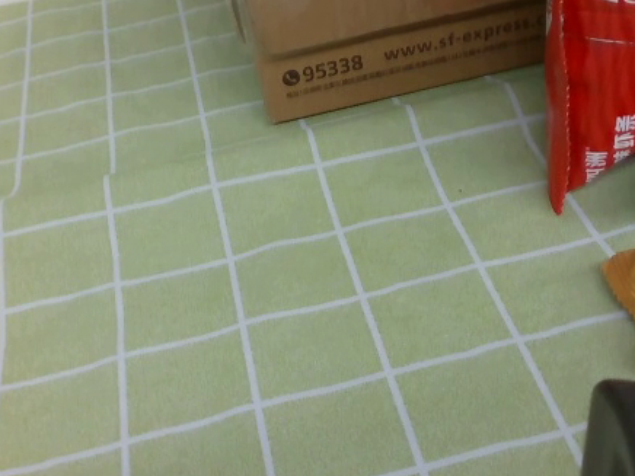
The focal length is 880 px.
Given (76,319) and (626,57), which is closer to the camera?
(626,57)

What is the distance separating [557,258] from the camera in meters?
0.347

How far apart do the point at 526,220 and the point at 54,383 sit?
0.198 metres

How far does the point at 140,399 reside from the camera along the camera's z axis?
323 mm

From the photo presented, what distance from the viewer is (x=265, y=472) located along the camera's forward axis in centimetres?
29.3

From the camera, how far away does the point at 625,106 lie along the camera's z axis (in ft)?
1.094

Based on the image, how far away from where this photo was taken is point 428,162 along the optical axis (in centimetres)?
40.2

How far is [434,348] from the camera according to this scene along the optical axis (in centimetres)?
32.2

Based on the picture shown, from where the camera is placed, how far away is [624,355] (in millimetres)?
308

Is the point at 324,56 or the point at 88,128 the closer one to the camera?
the point at 324,56

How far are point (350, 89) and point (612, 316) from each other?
0.175 meters

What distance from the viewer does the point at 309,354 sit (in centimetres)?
32.8

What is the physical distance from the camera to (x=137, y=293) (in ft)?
1.194

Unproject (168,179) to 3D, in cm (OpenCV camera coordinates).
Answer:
(-7.1, -2.8, 41.6)

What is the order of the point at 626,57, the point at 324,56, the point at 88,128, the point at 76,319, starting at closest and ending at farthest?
the point at 626,57 < the point at 76,319 < the point at 324,56 < the point at 88,128

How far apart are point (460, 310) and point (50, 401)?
0.515 ft

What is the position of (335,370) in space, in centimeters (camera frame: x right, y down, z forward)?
(0.7, 4.8, 32.1)

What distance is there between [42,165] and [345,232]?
170mm

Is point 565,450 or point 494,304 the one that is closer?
point 565,450

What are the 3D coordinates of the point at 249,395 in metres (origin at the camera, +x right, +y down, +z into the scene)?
(-0.024, 0.057, 0.318)

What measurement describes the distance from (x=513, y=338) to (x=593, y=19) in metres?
0.119

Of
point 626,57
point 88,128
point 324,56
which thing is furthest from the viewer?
point 88,128

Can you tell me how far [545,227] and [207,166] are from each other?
16.0 centimetres
